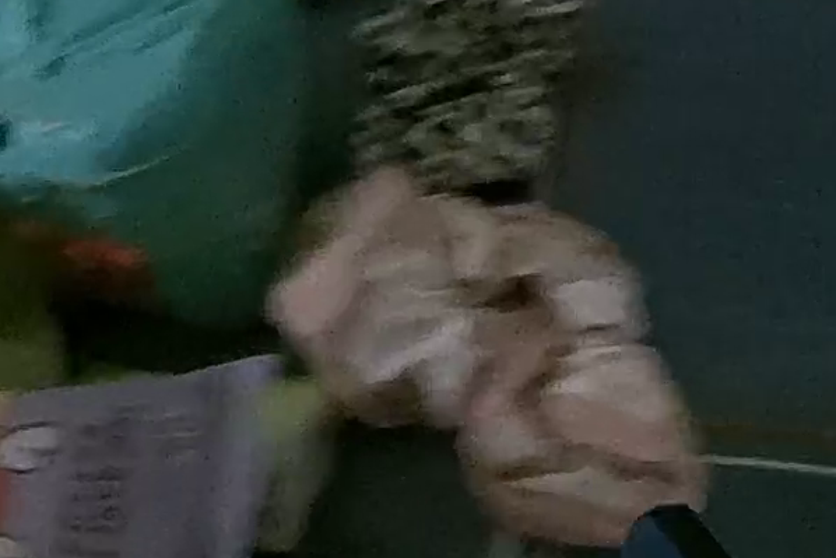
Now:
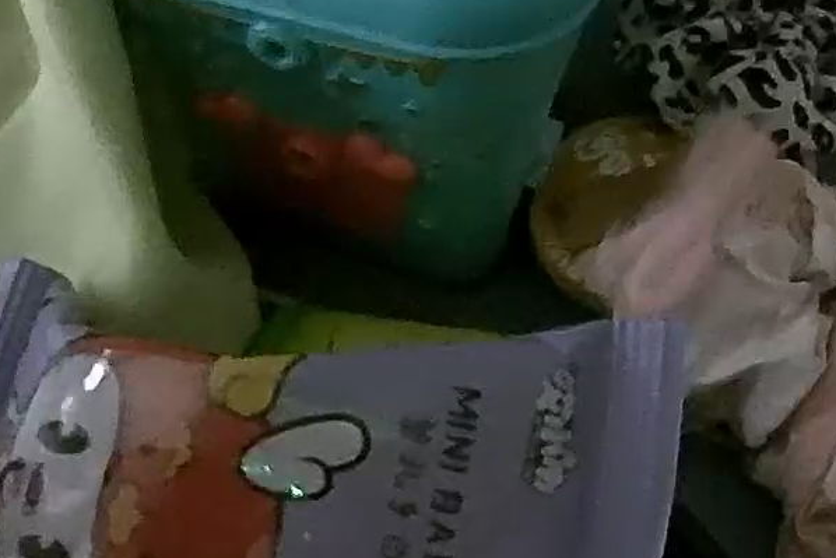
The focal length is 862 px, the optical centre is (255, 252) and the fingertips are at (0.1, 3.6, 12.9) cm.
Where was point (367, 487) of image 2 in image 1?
[59, 464]
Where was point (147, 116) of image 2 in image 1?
out of view
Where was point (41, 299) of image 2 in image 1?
out of view
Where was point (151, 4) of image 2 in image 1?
out of view
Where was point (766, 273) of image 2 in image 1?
[412, 288]
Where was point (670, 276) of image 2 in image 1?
[315, 308]
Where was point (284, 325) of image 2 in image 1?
[78, 372]
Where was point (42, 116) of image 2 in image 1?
out of view
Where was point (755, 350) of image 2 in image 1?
[413, 351]
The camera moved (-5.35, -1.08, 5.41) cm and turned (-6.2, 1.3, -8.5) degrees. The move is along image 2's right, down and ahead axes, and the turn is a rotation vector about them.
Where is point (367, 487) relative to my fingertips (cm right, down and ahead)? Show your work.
Match in image 1: (59, 464)
Lens distortion: small
Without the rotation = (59, 464) rotated by (6.2, -1.3, 8.5) degrees = (20, 336)
Parallax in x = 20 - 367 = -347 px
Pixels from centre = 20 - 255 = -235 px
Depth = (focal length × move right - pixels from centre × move ahead) / parallax = (862 × (-5.35) - (-235) × 5.41) / (-347) = (-4611.7 - (-1271.35)) / (-347) = -3340.35 / (-347) = 9.6 cm
Right of the camera = (x - centre x) × depth / focal length = (367 - 255) × 9.6 / 862 = 1.2 cm
Down from the camera = (y - centre y) × depth / focal length = (487 - 252) × 9.6 / 862 = 2.6 cm
From the fingertips = (right, down, depth) - fingertips = (1.2, 2.6, 9.6) - (0.1, 3.6, 12.9) = (1.1, -1.0, -3.3) cm
Would the fingertips close on that exact spot? maybe
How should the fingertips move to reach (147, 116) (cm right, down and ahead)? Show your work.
Match in image 1: out of view, so can't triangulate
Depth by eye ≈ 13.5 cm
Right of the camera = (x - centre x) × depth / focal length = (147 - 255) × 13.5 / 862 = -1.7 cm
Down from the camera = (y - centre y) × depth / focal length = (116 - 252) × 13.5 / 862 = -2.1 cm
From the fingertips = (right, down, depth) - fingertips = (-1.7, -2.1, 13.5) - (0.1, 3.6, 12.9) = (-1.8, -5.7, 0.6) cm
Would the fingertips close on that exact spot? no
